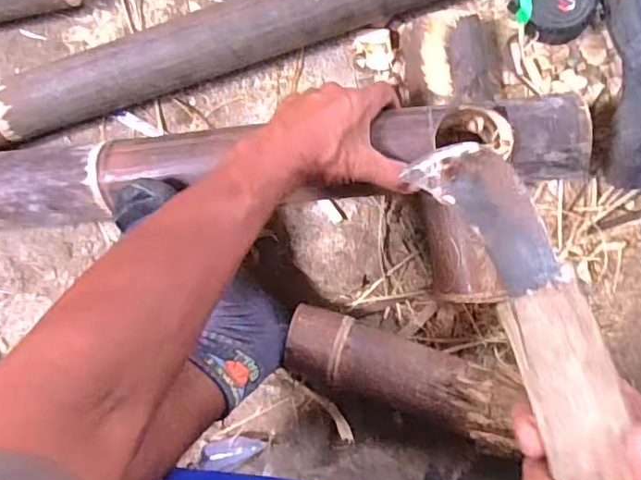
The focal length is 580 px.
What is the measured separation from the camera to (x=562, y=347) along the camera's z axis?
0.268m

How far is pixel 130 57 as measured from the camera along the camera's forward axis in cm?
56.0

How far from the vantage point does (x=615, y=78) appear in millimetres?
565

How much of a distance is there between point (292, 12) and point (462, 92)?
18.0 centimetres

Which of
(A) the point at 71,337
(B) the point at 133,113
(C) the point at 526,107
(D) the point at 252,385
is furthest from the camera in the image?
(B) the point at 133,113

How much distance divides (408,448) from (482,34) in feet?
1.414

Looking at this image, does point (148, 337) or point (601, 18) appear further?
point (601, 18)

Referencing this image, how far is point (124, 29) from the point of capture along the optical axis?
24.69 inches

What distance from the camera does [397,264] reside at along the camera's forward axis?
0.609 m

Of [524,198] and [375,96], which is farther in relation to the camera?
[375,96]

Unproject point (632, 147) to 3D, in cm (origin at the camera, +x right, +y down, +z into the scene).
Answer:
(27.9, -8.3, 50.3)

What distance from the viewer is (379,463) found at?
619mm

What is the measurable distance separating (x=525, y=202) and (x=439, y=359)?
0.298 meters

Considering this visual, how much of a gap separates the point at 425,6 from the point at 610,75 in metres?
0.200

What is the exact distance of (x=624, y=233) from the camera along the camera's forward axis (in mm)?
583

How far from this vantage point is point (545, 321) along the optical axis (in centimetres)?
27.2

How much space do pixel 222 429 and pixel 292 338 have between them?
16.3 cm

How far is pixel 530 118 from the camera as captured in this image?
465mm

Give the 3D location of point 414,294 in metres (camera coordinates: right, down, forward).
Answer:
(0.100, 0.057, 0.612)

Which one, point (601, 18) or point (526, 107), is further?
point (601, 18)

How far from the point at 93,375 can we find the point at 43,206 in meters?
0.329

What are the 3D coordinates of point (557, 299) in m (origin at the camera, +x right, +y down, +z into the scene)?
(0.112, 0.027, 0.272)

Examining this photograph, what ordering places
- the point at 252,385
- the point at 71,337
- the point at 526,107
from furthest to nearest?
the point at 252,385, the point at 526,107, the point at 71,337
